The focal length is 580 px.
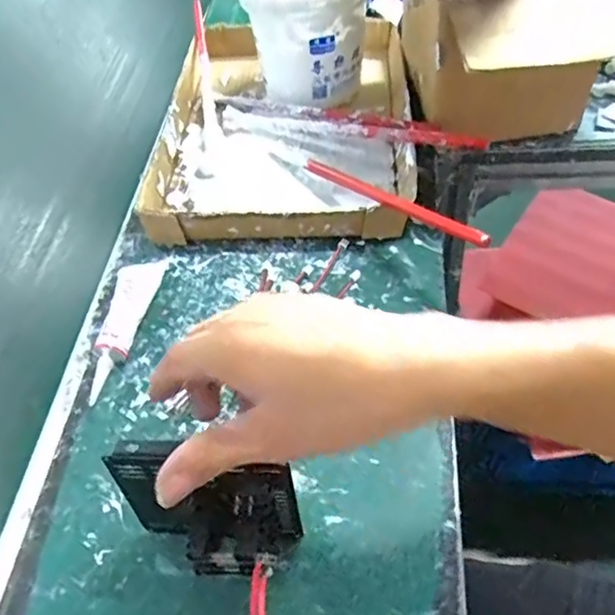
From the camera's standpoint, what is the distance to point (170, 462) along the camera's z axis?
0.256 metres

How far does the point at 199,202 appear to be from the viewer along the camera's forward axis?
21.04 inches

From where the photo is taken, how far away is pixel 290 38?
55.4 cm

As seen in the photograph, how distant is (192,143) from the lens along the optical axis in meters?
0.594

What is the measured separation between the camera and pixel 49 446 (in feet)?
1.339

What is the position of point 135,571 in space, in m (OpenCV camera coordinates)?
(-0.103, 0.159, 0.348)

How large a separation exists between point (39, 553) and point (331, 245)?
307mm

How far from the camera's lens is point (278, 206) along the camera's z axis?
52.1 centimetres

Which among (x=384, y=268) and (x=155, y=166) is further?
(x=155, y=166)

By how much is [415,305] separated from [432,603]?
0.207m

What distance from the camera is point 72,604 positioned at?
1.119 ft

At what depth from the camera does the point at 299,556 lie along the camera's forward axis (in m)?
0.343

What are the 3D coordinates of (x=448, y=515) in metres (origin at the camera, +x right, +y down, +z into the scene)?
(0.085, 0.126, 0.349)

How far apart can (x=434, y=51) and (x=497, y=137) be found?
104 millimetres

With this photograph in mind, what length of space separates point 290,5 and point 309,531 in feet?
1.489

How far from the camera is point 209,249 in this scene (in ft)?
1.649

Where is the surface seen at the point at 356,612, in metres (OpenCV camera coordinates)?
(0.028, 0.171, 0.324)

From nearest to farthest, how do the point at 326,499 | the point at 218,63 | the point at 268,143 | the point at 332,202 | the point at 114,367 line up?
the point at 326,499, the point at 114,367, the point at 332,202, the point at 268,143, the point at 218,63

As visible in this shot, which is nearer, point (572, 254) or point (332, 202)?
point (332, 202)

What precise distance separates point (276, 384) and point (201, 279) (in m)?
0.264

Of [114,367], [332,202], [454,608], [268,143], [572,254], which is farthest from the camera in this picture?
[572,254]

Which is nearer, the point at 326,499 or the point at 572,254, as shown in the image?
the point at 326,499

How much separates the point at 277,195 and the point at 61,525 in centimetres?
31.8
